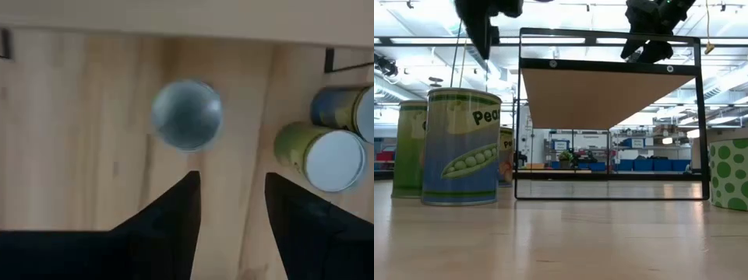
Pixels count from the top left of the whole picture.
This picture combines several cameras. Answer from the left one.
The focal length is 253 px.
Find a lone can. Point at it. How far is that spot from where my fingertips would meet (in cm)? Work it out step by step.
Where the fingertips would meet: pixel (238, 186), depth ≈ 11.0 cm
Lone can: pixel (188, 113), depth ≈ 23.6 cm
Ahead = object depth - fingertip depth = 23.6 - 11.0 = 12.6 cm
Right of the fingertips ≈ -3.5 cm
Down from the fingertips ≈ -4.6 cm
Straight-line distance = sqrt(ahead^2 + right^2 + down^2) = sqrt(12.6^2 + (-3.5)^2 + (-4.6)^2) = 13.9 cm
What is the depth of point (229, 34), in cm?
17.7
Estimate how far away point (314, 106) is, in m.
0.334
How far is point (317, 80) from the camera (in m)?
0.337
